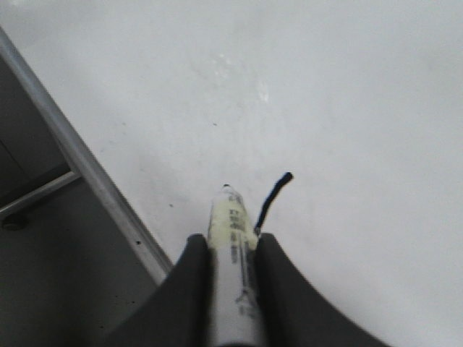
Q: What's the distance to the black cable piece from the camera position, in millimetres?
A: ~209mm
